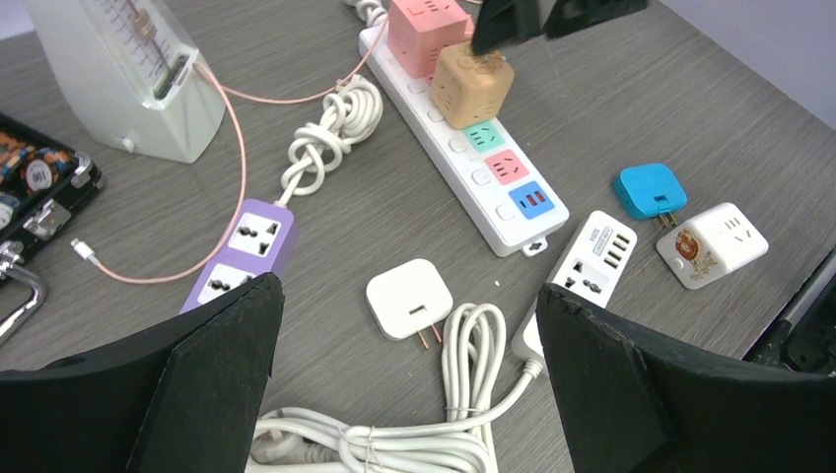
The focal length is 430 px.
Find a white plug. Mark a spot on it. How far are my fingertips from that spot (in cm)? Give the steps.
Where the fingertips would meet: pixel (408, 290), depth ~ 14.9 cm
White plug: pixel (715, 241), depth ~ 37.3 cm
Forward = object depth - fingertip depth = 37.3 - 14.9 = 22.4 cm
Right of the fingertips ~ 26.6 cm
Down from the fingertips ~ -1.5 cm
Straight-line distance = sqrt(forward**2 + right**2 + down**2) = sqrt(22.4**2 + 26.6**2 + (-1.5)**2) = 34.8 cm
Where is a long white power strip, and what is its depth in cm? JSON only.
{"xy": [509, 199], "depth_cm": 39.8}
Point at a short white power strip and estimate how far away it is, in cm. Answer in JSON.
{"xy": [588, 271], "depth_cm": 37.4}
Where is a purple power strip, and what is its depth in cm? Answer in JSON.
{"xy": [256, 250], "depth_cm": 34.4}
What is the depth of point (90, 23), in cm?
29.7
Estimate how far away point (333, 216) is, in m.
0.401
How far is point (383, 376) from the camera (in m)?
0.341
